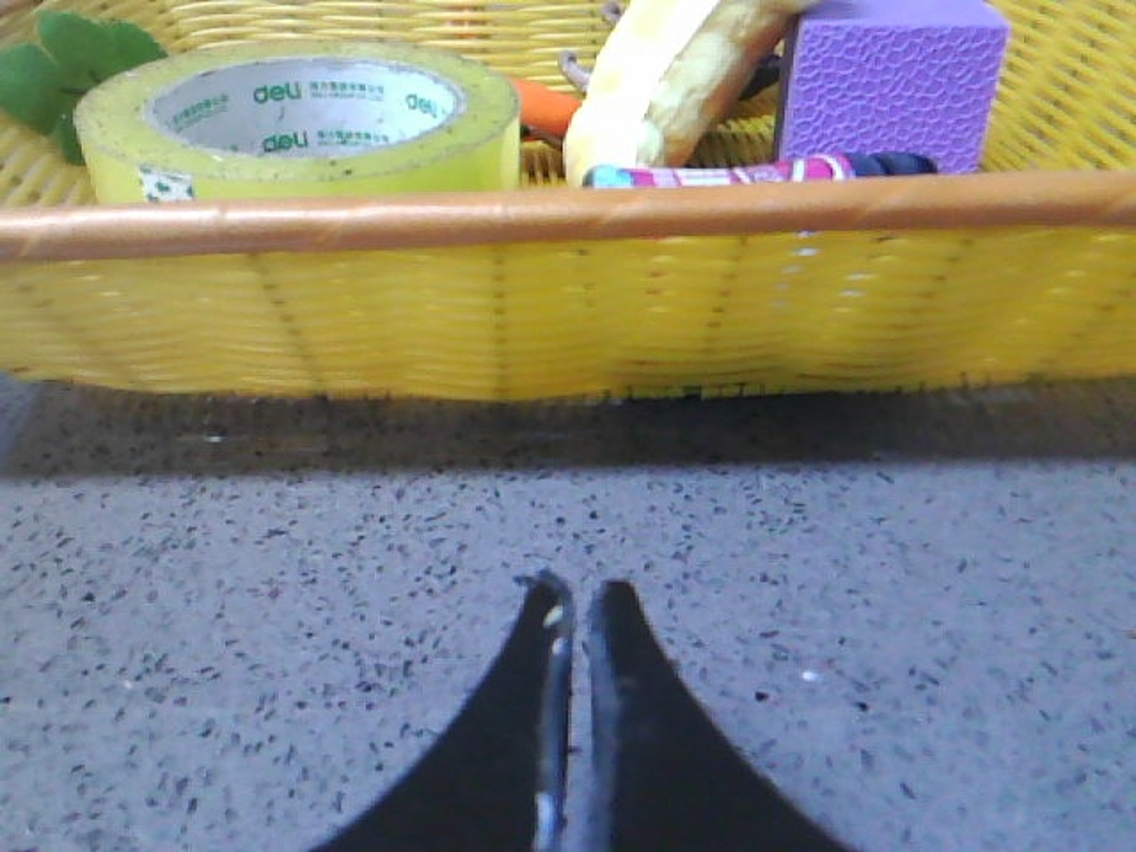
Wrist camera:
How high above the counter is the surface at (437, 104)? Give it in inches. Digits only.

1.9

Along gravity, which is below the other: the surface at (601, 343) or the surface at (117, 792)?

surface at (117, 792)

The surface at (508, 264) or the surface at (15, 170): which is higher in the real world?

surface at (508, 264)

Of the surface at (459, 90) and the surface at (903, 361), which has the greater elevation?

surface at (459, 90)

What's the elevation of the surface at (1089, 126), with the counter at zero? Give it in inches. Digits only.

1.0

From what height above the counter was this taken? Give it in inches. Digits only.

5.4

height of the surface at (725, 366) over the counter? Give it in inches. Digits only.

0.8

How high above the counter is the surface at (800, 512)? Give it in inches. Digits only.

0.0

